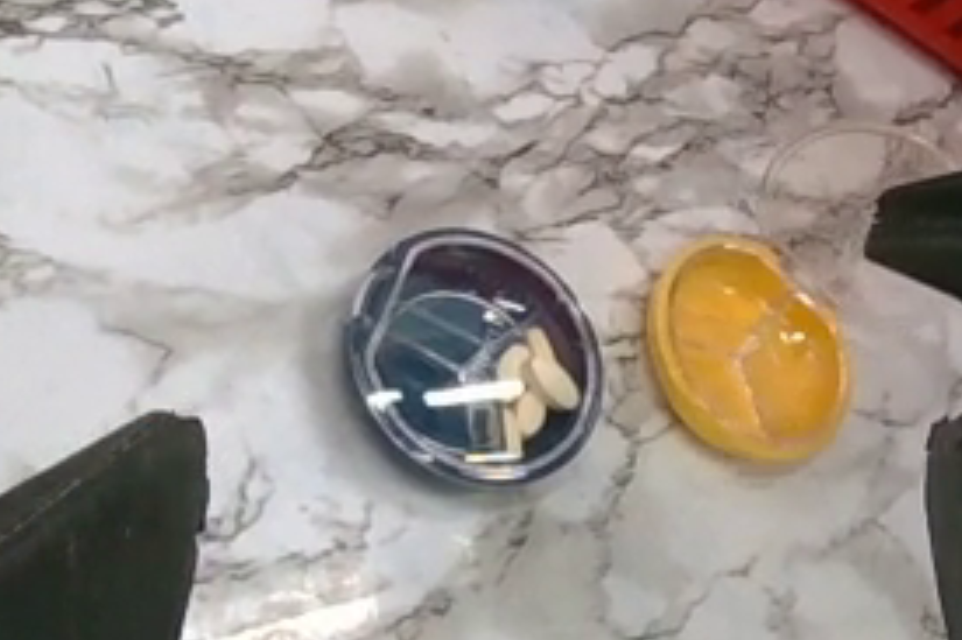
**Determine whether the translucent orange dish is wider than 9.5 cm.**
no

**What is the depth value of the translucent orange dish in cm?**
I'd estimate 43.8 cm.

